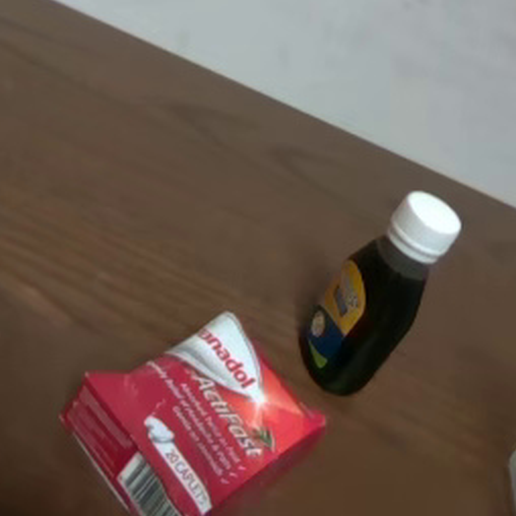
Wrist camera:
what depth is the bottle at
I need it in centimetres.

32.6cm

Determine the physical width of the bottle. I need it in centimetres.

4.2cm

